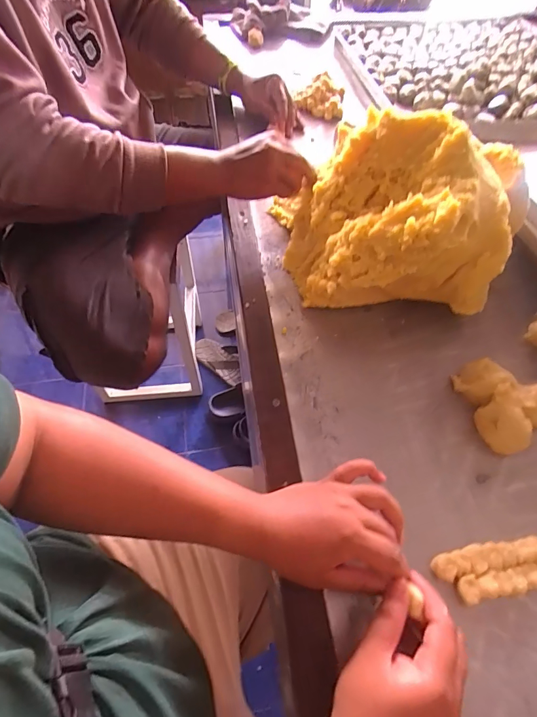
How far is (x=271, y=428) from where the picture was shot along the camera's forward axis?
1.482ft

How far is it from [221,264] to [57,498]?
1.23 meters

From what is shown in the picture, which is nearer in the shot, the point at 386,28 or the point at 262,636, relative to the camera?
the point at 262,636

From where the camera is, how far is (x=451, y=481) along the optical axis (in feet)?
1.43

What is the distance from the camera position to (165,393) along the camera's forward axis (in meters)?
1.21

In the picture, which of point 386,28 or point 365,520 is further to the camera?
point 386,28

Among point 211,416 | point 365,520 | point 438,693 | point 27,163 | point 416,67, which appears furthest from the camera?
point 211,416

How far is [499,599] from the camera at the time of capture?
0.37 meters

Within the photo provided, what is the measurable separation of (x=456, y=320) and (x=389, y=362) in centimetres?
11.8

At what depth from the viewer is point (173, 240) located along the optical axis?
32.58 inches

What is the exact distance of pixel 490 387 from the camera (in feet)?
1.48

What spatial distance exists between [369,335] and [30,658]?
45.0cm

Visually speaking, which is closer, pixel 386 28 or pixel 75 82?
pixel 75 82

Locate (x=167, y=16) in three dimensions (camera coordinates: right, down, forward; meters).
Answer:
(-0.185, -0.630, 0.741)

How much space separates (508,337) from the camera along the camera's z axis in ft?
1.74

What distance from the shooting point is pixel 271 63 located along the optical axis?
955mm

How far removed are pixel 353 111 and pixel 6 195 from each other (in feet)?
2.59

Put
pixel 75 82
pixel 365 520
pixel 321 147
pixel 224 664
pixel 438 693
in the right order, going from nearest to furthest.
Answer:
pixel 438 693 < pixel 365 520 < pixel 224 664 < pixel 75 82 < pixel 321 147

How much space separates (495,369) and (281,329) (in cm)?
25.6

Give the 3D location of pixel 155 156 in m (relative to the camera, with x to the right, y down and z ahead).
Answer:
(-0.146, -0.260, 0.521)

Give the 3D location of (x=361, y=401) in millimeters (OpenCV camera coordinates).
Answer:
(109, 51, 475)

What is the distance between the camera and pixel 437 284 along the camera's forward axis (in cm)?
48.0

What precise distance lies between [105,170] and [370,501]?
1.574ft
